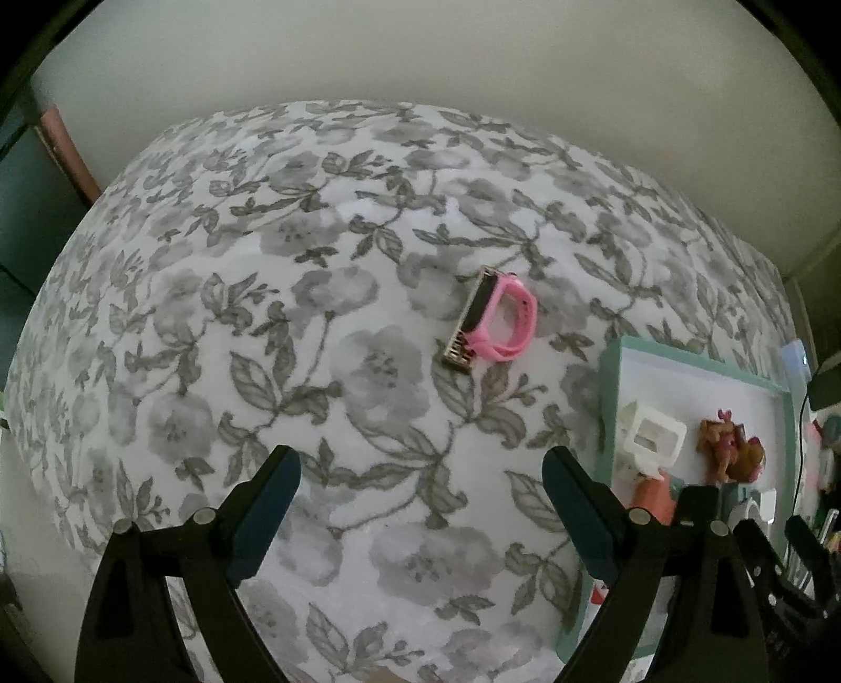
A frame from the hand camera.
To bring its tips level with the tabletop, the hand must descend 69 millimetres.
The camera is 203 millimetres above the tabletop.
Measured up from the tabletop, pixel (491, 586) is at 0 millimetres.
